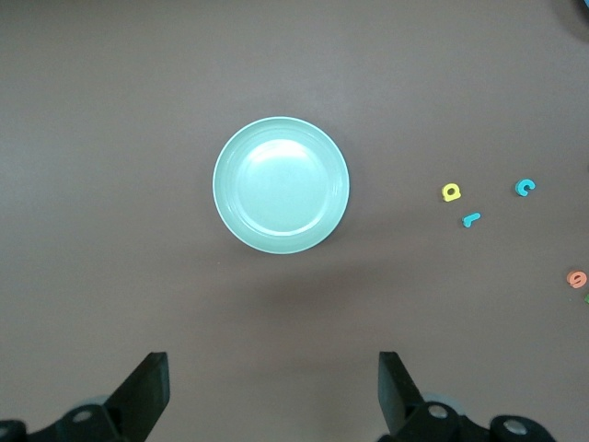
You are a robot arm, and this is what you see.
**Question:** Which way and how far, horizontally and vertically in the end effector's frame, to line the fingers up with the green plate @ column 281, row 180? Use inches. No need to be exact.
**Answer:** Go 1 in left and 4 in up.

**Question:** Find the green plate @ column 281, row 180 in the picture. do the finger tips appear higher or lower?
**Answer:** The finger tips are lower in the picture.

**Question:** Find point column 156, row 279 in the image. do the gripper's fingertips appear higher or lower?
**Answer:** In the image, the gripper's fingertips appear lower than point column 156, row 279.

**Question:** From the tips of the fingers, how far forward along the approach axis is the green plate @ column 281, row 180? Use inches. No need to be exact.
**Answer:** Around 15 in to go.

